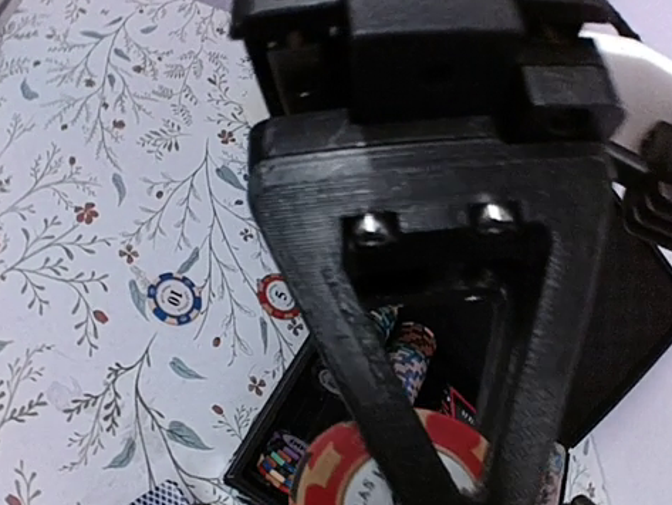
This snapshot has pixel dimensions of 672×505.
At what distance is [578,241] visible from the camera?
0.249 ft

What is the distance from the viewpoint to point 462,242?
8.3 centimetres

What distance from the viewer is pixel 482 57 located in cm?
6.8

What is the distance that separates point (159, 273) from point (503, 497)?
12.10 inches

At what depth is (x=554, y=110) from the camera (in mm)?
70

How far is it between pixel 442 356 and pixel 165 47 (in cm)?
41.7

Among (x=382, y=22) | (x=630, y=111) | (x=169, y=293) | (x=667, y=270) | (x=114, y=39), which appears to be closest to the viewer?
(x=382, y=22)

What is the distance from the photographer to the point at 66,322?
0.919 ft

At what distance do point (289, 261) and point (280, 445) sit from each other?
24.0 cm

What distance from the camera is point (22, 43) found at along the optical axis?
1.198ft

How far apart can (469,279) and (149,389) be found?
25.0 cm

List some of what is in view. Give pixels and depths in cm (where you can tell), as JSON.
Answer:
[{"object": "red chip", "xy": [277, 295]}, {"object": "blue chip", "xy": [175, 298], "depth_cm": 33.4}]

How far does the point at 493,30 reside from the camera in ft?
0.21

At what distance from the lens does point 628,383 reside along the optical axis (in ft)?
1.36

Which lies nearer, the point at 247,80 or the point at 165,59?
the point at 165,59

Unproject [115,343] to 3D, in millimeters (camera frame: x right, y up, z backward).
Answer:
(-145, -57, -293)

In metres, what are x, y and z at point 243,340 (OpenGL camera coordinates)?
(-0.068, -0.064, -0.346)

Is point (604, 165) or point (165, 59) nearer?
point (604, 165)
